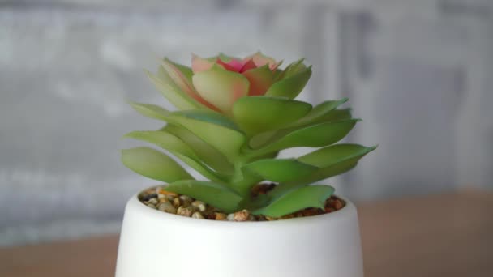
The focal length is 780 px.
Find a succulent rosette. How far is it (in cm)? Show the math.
Pixel: (243, 135)
Edge pixels: (131, 104), (367, 152)
Apparent size = sqrt((367 - 131)^2 + (152 - 104)^2) = 241 px
Real size: about 8.1 cm
Depth = focal length * real size / apparent size = 780 * 8.1 / 241 = 26.2 cm
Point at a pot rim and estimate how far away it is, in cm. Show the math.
Pixel: (204, 223)
Edge pixels: (126, 206), (355, 213)
Apparent size = sqrt((355 - 126)^2 + (213 - 206)^2) = 229 px
Real size: about 7.5 cm
Depth = focal length * real size / apparent size = 780 * 7.5 / 229 = 25.5 cm
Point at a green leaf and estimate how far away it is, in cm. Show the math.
Pixel: (308, 137)
Edge pixels: (246, 151), (357, 120)
Apparent size = sqrt((357 - 246)^2 + (151 - 120)^2) = 115 px
Real size: about 3.8 cm
Depth = focal length * real size / apparent size = 780 * 3.8 / 115 = 25.8 cm
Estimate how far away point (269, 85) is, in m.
0.264
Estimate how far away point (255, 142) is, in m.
0.271
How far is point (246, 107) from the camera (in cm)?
24.6
